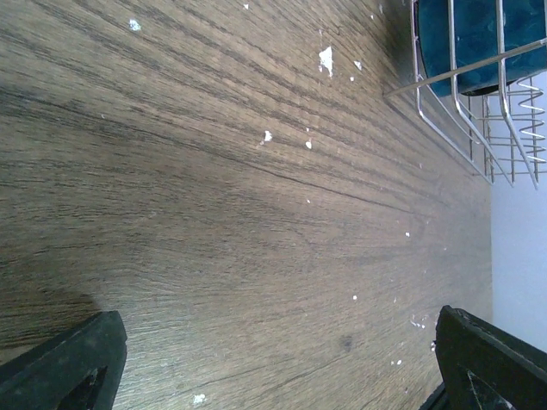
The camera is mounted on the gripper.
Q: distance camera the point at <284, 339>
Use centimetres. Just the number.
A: 15.9
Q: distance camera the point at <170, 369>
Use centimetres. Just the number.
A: 11.3
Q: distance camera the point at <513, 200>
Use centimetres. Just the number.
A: 67.0
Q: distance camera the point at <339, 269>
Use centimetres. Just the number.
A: 20.1
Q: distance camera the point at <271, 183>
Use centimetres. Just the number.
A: 15.7
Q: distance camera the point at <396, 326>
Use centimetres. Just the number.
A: 26.5
